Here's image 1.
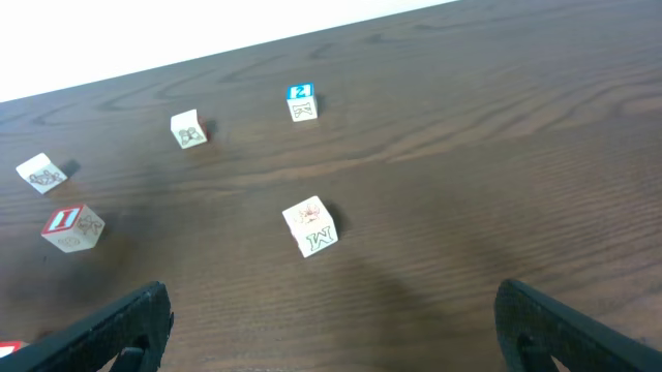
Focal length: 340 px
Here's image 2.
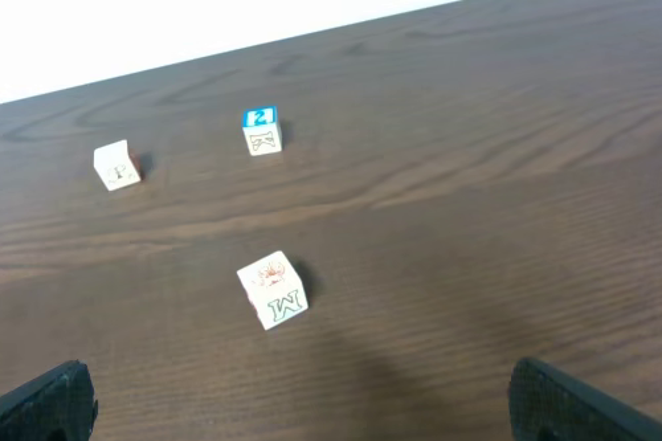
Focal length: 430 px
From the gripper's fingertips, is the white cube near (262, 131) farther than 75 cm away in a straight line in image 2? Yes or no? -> no
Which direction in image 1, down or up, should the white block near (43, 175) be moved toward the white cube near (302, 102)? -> up
